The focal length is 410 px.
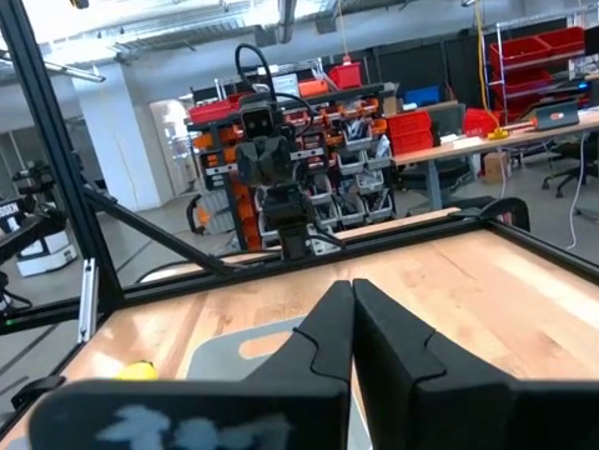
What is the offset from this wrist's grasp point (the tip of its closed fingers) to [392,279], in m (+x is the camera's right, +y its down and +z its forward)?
(0.132, 0.066, 0.518)

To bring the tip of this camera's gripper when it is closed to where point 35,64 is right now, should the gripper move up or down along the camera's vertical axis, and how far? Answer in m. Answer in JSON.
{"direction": "up", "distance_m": 0.271}

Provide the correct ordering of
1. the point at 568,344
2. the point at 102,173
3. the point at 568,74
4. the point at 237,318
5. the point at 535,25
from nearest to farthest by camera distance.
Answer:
the point at 568,344, the point at 237,318, the point at 568,74, the point at 535,25, the point at 102,173

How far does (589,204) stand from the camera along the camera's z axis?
283.2 centimetres

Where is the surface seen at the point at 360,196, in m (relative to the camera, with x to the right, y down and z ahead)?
(0.328, -0.152, 2.187)

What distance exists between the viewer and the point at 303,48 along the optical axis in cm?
458.0

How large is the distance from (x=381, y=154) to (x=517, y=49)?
7.793 ft

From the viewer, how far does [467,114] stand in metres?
2.424

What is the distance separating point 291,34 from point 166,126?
1845mm

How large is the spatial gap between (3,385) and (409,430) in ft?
9.654

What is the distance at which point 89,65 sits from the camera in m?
4.689

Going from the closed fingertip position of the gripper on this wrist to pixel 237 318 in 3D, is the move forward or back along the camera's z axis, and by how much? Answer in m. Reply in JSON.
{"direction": "forward", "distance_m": 0.502}

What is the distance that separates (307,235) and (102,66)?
16.101ft

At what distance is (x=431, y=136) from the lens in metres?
2.266

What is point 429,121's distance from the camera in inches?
88.60

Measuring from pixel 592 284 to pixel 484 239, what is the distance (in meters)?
0.222

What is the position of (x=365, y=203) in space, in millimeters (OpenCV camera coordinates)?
(358, -119, 2203)

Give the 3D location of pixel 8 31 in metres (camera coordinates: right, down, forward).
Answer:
(-0.446, -0.295, 0.625)

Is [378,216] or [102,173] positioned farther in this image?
[102,173]

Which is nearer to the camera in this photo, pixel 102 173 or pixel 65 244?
pixel 65 244

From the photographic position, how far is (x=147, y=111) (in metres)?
4.889

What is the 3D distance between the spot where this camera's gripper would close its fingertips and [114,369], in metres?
0.532

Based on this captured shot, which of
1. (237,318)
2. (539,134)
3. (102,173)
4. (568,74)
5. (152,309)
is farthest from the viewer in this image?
(102,173)

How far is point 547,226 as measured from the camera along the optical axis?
2.675 metres

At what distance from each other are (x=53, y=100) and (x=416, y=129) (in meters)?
1.920

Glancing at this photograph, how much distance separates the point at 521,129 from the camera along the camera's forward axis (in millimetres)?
2259

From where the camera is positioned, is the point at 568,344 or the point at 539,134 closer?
the point at 568,344
